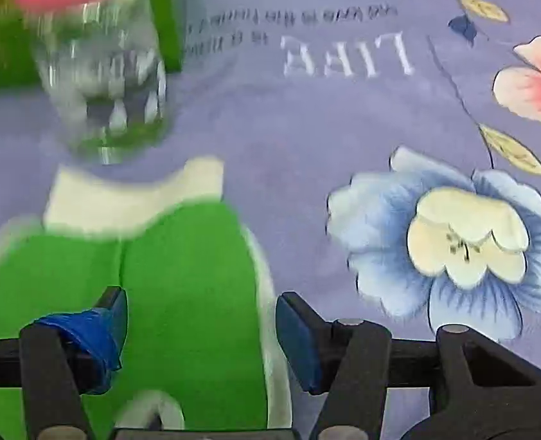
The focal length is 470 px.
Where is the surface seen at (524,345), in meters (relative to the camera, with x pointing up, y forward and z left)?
(-0.056, 0.183, -0.111)

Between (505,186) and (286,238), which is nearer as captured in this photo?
(286,238)

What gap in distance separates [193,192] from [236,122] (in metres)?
0.06

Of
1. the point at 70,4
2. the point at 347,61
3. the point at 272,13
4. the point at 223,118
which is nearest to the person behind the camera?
the point at 70,4

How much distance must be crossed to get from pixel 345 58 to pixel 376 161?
10.9 centimetres

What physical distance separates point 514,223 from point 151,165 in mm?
201

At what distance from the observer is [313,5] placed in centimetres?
38.1

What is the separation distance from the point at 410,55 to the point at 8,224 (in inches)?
11.86

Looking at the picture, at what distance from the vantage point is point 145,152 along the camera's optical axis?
0.885 feet

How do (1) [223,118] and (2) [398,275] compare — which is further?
(1) [223,118]

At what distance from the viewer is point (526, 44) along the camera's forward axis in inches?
14.00

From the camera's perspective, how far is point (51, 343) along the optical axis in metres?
0.08

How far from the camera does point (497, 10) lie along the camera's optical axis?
38.9cm

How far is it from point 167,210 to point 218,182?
0.109ft

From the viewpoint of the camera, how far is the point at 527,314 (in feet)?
0.64

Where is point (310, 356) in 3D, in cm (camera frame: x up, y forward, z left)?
(-3.0, 10.3, -0.9)

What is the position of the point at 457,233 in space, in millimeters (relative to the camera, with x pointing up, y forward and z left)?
(-8, 226, -93)

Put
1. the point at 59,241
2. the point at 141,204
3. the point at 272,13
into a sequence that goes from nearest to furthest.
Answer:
the point at 59,241 → the point at 141,204 → the point at 272,13

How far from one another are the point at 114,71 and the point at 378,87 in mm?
176

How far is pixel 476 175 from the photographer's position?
0.841 feet

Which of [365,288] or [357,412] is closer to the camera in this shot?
[357,412]

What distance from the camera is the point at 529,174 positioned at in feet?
0.85

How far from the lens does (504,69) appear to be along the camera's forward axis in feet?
1.09
